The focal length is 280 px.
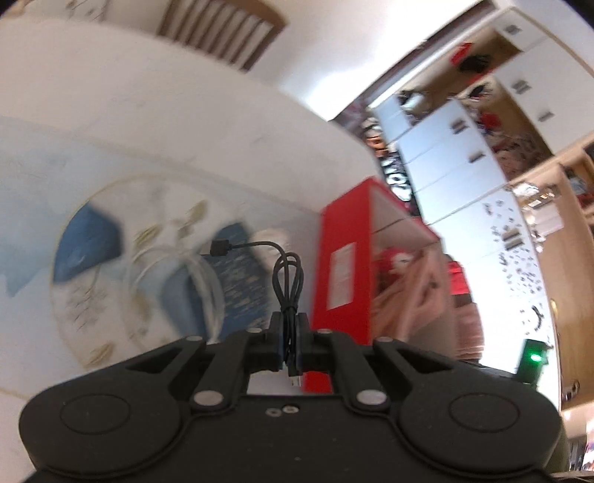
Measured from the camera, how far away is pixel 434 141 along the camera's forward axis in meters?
1.941

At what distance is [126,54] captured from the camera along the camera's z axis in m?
0.295

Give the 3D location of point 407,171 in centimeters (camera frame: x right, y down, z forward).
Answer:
(97.9, -69.8, 215.8)

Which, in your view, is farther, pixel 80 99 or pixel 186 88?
pixel 186 88

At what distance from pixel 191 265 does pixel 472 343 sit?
25.66 inches

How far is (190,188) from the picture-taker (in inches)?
11.74

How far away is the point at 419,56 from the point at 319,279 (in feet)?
9.432

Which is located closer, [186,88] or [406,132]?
[186,88]

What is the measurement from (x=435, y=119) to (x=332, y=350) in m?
2.502

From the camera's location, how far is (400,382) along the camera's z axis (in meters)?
0.068

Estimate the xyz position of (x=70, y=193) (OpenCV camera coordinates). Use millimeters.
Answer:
(-225, -61, 208)

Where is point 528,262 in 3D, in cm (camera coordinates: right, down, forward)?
(142.0, 5.4, 121.9)

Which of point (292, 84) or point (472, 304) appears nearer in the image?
point (472, 304)

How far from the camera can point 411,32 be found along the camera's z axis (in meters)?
0.784

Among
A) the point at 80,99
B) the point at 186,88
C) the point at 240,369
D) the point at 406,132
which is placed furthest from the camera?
the point at 406,132

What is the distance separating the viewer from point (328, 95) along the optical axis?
1.128 m

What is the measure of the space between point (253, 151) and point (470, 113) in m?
2.325

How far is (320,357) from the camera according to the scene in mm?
93

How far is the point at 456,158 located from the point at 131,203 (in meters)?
2.172

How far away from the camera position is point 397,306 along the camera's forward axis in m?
0.322

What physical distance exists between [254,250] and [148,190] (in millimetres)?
137

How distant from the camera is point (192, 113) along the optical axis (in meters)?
0.335

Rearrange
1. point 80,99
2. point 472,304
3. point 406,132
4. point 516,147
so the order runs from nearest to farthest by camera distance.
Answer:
point 80,99
point 472,304
point 516,147
point 406,132
